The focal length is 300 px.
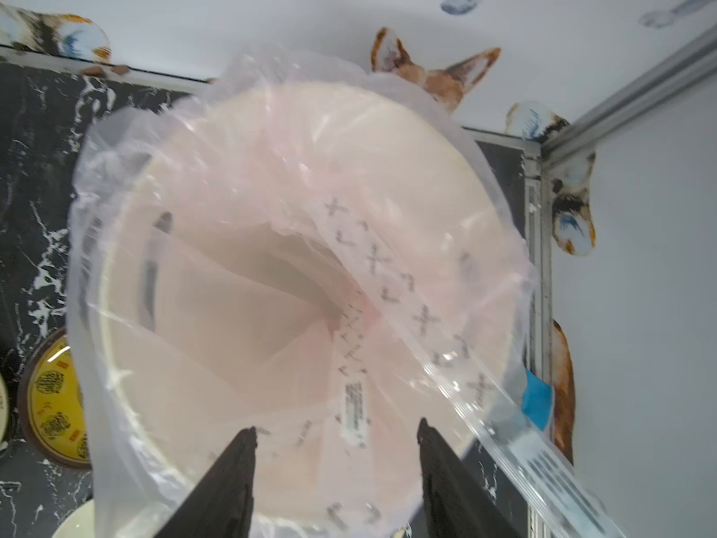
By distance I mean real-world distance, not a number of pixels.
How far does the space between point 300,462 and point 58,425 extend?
0.34 meters

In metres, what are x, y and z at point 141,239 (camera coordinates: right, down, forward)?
(-0.099, -0.012, 0.131)

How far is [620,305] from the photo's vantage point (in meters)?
0.41

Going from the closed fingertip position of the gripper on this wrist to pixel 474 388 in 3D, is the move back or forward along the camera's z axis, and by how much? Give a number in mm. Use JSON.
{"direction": "forward", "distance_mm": 59}

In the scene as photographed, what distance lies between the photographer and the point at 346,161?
0.563 feet

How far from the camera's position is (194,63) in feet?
1.26

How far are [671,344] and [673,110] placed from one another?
0.25 meters

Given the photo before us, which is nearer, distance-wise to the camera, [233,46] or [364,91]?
[364,91]

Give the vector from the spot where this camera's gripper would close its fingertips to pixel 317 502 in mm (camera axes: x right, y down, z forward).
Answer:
(-12, 43, 34)

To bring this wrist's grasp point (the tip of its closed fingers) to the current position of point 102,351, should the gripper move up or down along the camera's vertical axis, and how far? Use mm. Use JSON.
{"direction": "up", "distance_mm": 20}

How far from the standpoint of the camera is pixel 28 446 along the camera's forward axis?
0.30 metres

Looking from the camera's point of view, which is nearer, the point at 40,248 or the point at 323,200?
the point at 323,200

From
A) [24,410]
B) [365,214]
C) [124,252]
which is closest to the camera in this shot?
[124,252]

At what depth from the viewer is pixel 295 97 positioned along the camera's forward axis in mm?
149

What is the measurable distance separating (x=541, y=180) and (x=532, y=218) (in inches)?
2.73

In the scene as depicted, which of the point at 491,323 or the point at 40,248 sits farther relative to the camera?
the point at 40,248

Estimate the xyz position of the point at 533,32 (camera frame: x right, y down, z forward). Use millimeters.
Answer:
(186, -236, 337)

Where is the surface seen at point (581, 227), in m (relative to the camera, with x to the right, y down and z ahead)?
(0.325, -0.056, 0.464)

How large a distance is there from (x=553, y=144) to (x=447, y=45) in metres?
0.25

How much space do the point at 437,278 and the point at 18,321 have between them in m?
0.44

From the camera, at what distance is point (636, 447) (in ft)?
1.22

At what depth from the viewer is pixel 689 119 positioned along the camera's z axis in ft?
1.18

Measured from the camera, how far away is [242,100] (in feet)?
0.47

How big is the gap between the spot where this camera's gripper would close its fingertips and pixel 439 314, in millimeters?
90

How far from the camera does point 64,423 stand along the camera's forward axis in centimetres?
29.9

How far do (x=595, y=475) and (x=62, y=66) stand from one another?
84.4 centimetres

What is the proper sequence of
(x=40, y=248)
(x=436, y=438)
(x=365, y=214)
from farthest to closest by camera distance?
(x=40, y=248) > (x=365, y=214) > (x=436, y=438)
